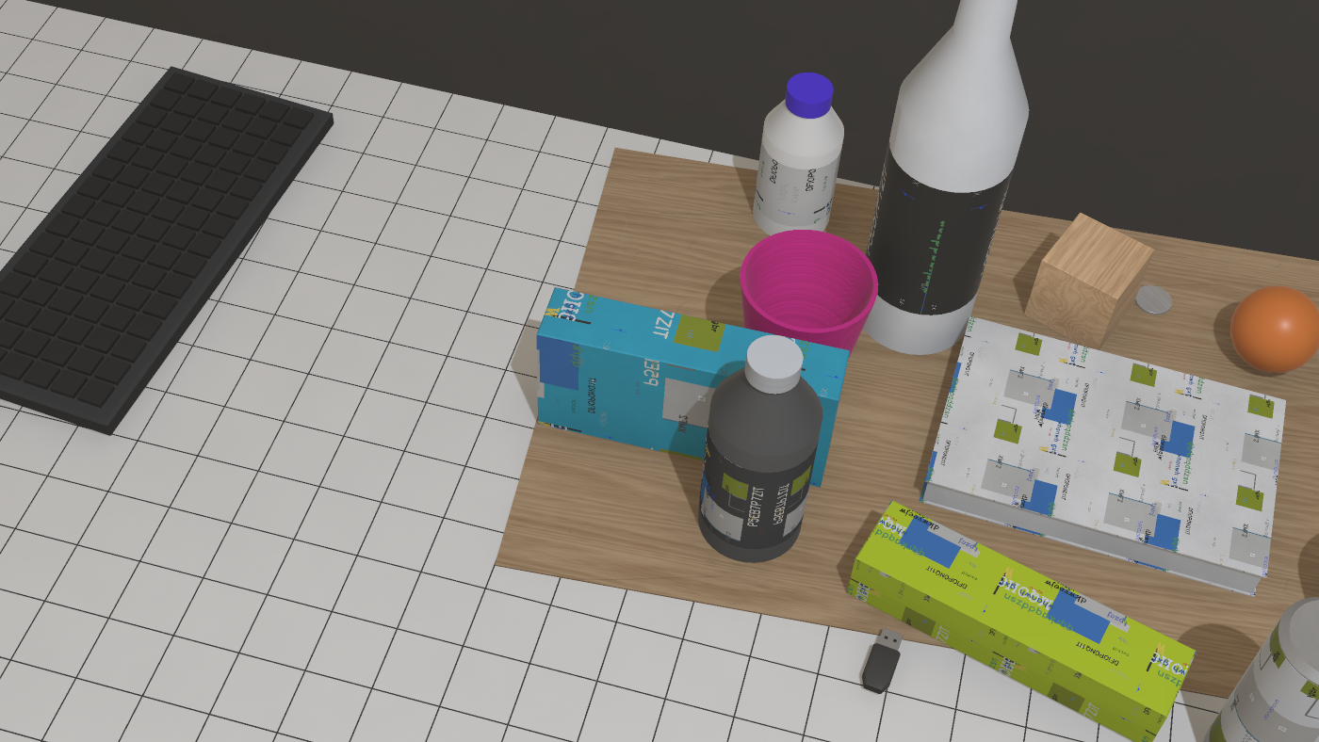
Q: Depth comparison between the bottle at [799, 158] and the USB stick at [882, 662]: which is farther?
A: the bottle
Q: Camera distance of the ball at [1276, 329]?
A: 1070 mm
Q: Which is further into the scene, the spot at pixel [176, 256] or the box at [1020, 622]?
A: the spot at pixel [176, 256]
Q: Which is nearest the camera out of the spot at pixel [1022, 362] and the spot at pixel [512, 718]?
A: the spot at pixel [512, 718]
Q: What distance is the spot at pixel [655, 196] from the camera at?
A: 1187 mm
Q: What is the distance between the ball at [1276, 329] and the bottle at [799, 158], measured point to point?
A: 321 mm
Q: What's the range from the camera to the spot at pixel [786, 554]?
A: 1006 mm
